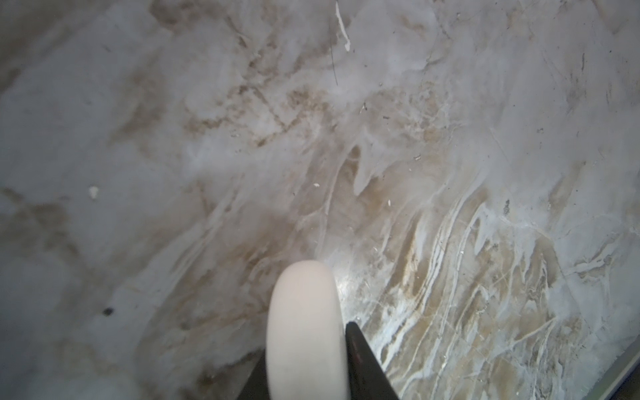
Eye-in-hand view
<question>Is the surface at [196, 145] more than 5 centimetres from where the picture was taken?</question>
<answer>Yes.</answer>
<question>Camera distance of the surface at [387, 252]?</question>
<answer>11.6 centimetres.</answer>
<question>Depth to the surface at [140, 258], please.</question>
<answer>7.7 centimetres.</answer>
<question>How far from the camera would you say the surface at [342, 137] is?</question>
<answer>10.2 centimetres.</answer>
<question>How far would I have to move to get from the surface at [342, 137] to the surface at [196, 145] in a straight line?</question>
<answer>5.9 centimetres.</answer>
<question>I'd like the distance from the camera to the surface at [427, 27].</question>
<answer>11.5 centimetres.</answer>
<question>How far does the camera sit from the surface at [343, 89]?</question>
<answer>10.0 centimetres.</answer>
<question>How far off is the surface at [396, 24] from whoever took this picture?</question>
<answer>10.8 centimetres.</answer>
